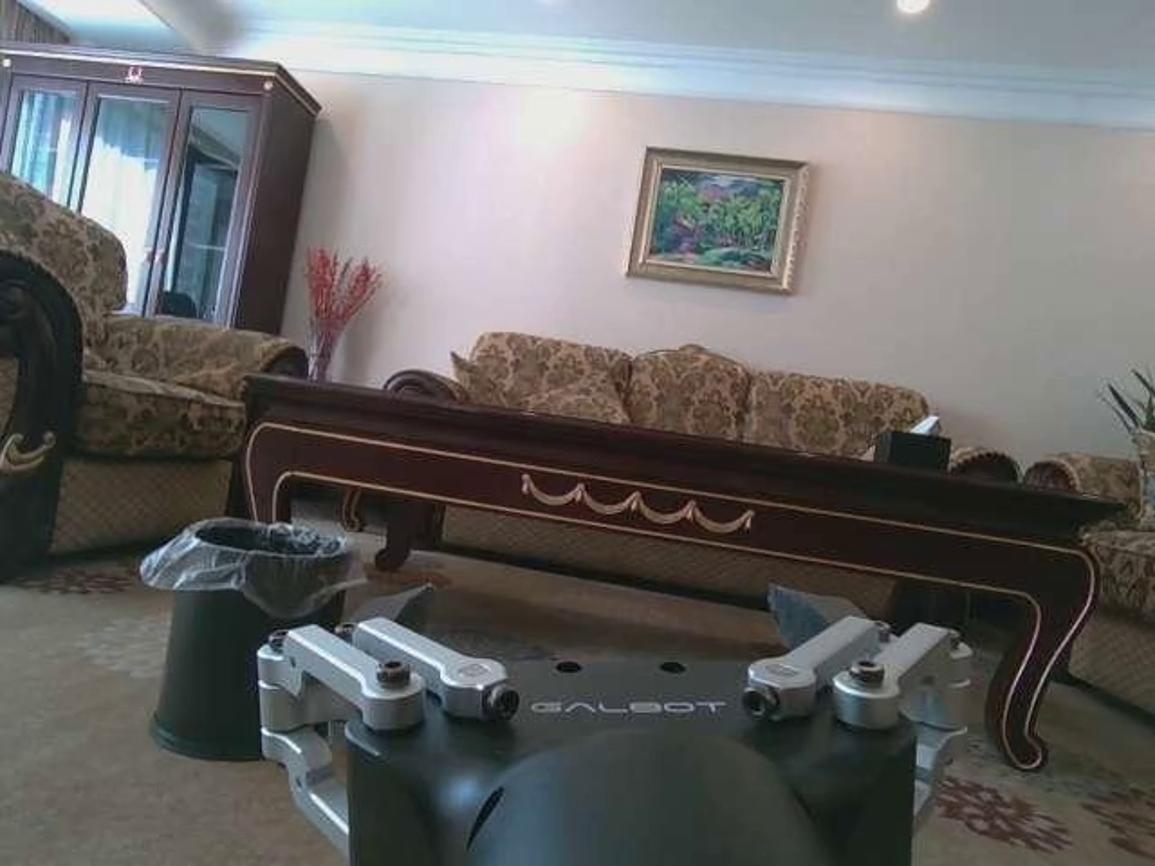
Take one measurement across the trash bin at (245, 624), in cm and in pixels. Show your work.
Actual size ≈ 33.4 cm
Opposite edges: (230, 760), (257, 523)
Size in pixels = sqrt((257 - 230)^2 + (760 - 523)^2) = 239 px
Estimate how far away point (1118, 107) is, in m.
3.213
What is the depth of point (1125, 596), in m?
1.701
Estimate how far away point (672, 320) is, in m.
3.480
